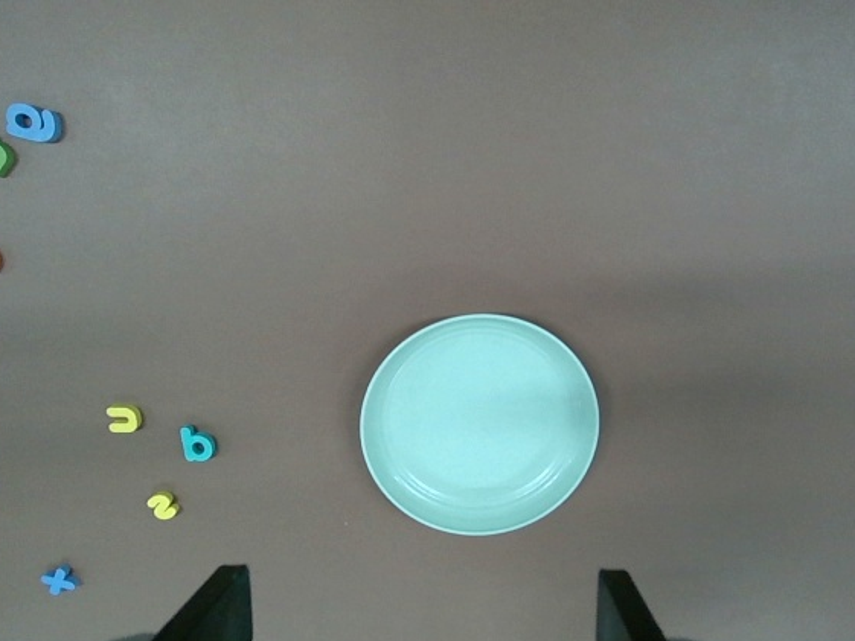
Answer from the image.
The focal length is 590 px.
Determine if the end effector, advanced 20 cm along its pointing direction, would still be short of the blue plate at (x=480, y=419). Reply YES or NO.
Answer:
YES.
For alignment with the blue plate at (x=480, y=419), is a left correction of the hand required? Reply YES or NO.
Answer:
NO.
